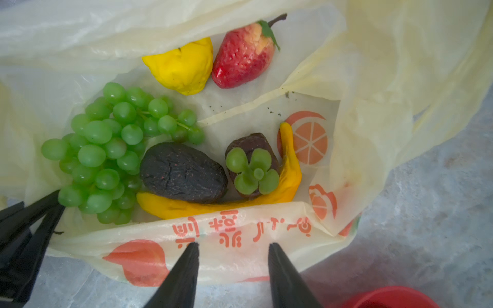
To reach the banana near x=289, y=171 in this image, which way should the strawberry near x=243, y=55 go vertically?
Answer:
down
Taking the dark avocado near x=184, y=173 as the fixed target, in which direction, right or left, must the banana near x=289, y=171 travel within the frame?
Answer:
left
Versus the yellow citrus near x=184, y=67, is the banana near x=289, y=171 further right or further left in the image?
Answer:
right
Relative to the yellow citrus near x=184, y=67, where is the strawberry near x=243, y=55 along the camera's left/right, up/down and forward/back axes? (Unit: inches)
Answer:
2.1 inches right, then 0.7 inches up, then 0.6 inches forward
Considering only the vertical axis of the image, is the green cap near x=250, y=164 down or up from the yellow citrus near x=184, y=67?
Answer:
down
